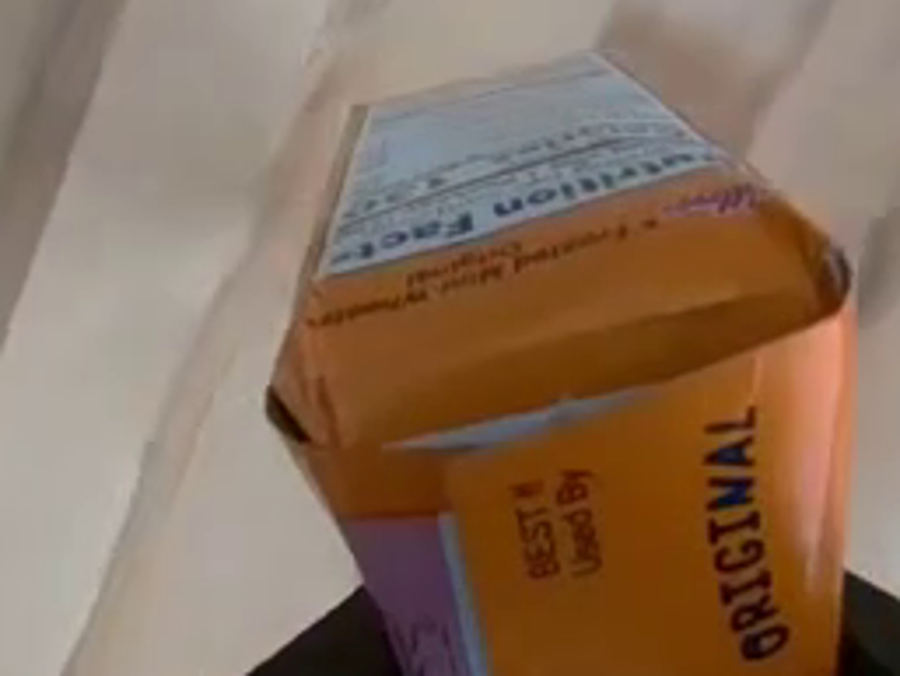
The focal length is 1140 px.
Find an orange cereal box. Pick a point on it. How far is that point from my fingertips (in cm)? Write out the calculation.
Where the fingertips would meet: at (624, 594), depth ~ 10.9 cm
Orange cereal box: at (579, 471), depth ~ 7.1 cm
Forward = object depth - fingertip depth = 7.1 - 10.9 = -3.8 cm
Right of the fingertips ~ -0.6 cm
Down from the fingertips ~ -1.4 cm
Straight-line distance = sqrt(forward**2 + right**2 + down**2) = sqrt((-3.8)**2 + (-0.6)**2 + (-1.4)**2) = 4.1 cm
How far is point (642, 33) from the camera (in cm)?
23.7
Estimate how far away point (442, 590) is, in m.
0.075
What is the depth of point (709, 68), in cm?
24.1
